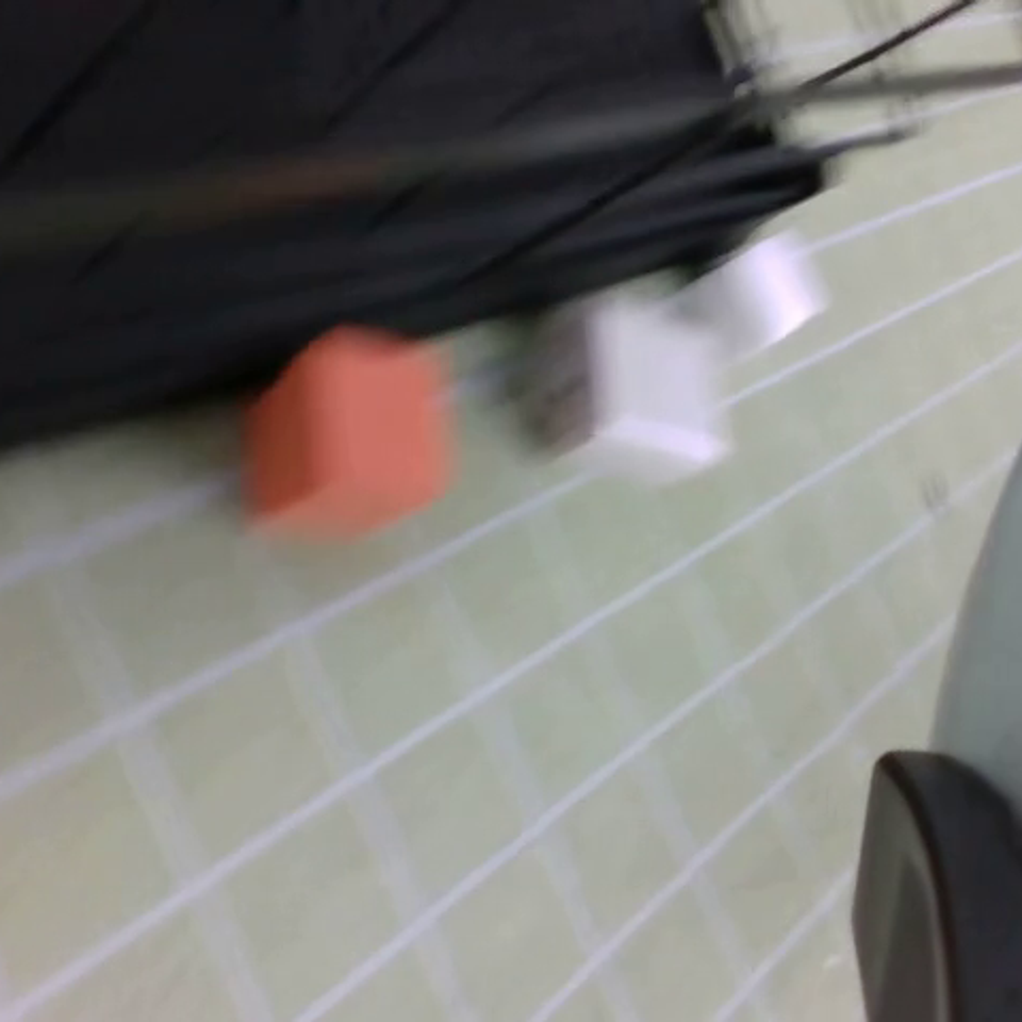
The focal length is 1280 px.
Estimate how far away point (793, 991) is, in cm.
41.3
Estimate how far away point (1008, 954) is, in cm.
8.0
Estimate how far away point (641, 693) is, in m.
0.414
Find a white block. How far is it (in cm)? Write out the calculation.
Position in the image: (622, 399)
Edge pixels: (609, 294), (636, 479)
Span in the image = √((636 - 609)² + (479 - 294)²) = 187 px
Physical span ≈ 6.3 cm
Depth = focal length · physical span / span in the image = 1280 · 6.3 / 187 = 43.1 cm
